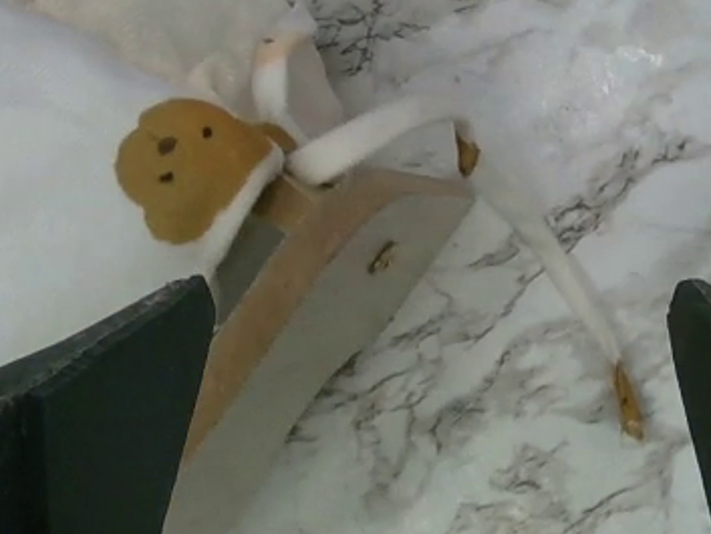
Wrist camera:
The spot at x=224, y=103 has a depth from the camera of 218 mm.
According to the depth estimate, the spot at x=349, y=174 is 209 mm from the camera.
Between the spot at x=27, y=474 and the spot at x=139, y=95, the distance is 129 mm.
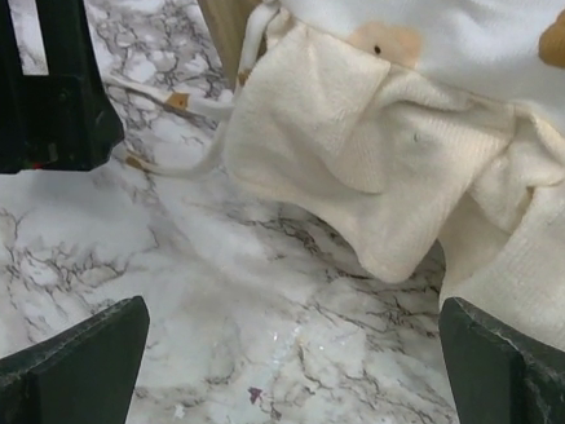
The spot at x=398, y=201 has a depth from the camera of 221 mm.
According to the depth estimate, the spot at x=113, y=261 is 343 mm from the camera.
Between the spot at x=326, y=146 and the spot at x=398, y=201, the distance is 41 mm.
